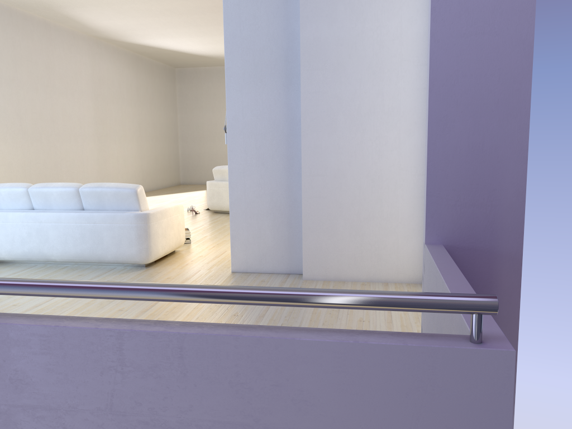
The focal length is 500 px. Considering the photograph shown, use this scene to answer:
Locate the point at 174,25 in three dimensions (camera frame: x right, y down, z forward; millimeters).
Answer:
(-2227, -3749, 9851)

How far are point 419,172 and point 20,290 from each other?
347 centimetres

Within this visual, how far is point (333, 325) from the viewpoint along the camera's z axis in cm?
336

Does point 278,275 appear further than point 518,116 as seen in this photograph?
Yes

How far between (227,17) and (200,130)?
11164 millimetres

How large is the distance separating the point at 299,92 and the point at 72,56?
24.4 ft

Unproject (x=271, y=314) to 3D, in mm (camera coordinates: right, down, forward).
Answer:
(-107, 724, 3596)

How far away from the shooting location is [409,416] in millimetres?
1124

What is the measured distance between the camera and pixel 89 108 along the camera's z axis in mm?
10603

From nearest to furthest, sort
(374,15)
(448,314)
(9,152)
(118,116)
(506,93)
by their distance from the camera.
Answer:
(448,314) < (506,93) < (374,15) < (9,152) < (118,116)

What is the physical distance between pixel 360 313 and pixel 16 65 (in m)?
7.78

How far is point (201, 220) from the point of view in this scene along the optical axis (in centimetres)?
815

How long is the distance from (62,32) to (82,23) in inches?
18.4

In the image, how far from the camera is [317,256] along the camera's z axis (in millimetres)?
4428

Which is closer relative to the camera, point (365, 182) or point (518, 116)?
point (518, 116)

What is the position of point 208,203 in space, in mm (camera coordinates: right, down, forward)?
(-1402, -207, 8975)

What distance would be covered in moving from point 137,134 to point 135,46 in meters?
2.18

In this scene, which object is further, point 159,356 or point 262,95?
point 262,95

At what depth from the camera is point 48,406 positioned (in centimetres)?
129

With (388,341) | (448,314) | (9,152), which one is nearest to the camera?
(388,341)

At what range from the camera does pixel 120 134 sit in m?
11.9

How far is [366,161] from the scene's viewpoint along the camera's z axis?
4237mm

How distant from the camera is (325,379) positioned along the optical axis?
1147mm
